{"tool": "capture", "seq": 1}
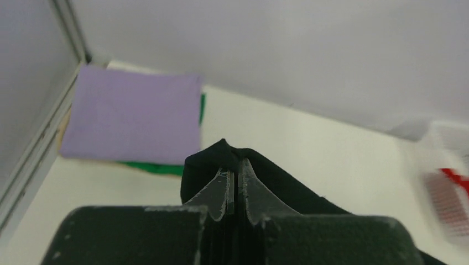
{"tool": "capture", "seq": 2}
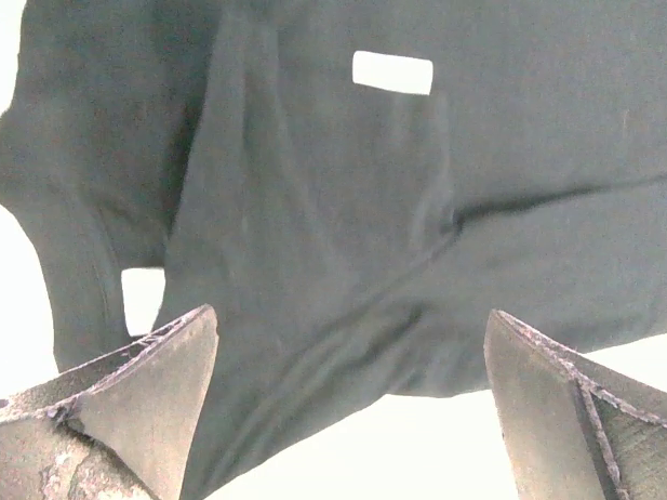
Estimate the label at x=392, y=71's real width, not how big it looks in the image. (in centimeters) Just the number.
1.9

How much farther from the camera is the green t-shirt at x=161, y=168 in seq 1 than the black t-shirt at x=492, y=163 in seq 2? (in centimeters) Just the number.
16.2

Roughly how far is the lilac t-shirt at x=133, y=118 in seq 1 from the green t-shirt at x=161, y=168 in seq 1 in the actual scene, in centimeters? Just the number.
11.0

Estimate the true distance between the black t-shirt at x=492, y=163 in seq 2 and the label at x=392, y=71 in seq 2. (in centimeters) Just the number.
9.1

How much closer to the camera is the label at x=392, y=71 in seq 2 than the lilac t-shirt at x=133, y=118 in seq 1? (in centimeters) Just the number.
20.3

